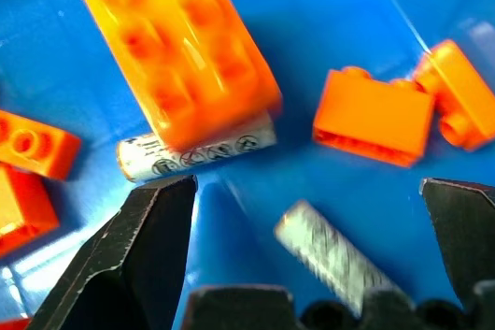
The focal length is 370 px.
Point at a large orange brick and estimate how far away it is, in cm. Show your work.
Location: (181, 47)
Edge pixels: (124, 72), (236, 10)
Span in the image = √((236 - 124)² + (72 - 10)²) = 128 px
Actual span ≈ 3.2 cm
Depth = focal length · actual span / span in the image = 370 · 3.2 / 128 = 9.2 cm
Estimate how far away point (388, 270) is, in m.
0.11
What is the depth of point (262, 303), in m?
0.05
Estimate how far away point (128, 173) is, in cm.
11.2
